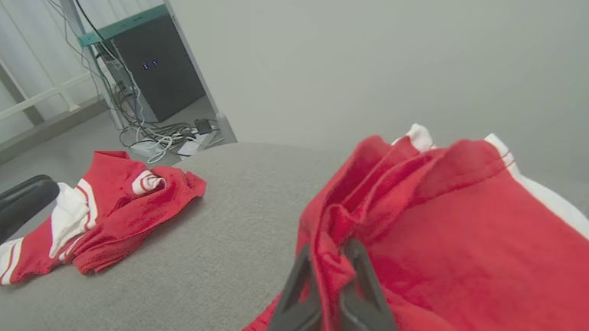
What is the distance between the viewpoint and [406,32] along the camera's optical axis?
65.0 cm

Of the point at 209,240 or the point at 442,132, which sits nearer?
the point at 209,240

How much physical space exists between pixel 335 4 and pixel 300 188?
17.89 inches

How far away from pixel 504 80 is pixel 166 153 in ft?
4.777

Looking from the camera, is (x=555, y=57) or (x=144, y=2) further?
(x=144, y=2)

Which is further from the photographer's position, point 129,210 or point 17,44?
point 17,44

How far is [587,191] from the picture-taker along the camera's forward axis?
0.273 metres

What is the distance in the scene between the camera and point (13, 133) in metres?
2.989

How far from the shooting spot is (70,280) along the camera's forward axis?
36.8cm

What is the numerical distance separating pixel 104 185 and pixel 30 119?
3.183 metres

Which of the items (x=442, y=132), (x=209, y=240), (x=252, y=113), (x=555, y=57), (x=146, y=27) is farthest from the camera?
(x=146, y=27)

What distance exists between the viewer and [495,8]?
535mm

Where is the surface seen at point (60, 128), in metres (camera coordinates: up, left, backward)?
(0.261, 1.709, -2.945)

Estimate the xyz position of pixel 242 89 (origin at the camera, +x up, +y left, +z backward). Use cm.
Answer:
(19.5, 13.4, -103.7)

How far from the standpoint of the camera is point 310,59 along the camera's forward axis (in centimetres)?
82.7

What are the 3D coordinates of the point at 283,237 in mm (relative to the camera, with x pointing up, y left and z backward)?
(-61, 10, -315)

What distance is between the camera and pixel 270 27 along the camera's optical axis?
0.853m

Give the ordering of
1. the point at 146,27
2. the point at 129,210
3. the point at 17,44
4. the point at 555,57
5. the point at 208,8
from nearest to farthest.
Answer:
the point at 129,210 < the point at 555,57 < the point at 208,8 < the point at 146,27 < the point at 17,44

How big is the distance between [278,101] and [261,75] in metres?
0.072

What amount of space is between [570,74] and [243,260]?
50.8 centimetres

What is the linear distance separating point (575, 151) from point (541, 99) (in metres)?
0.097

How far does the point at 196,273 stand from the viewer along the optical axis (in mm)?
307

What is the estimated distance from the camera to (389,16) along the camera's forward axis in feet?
2.152
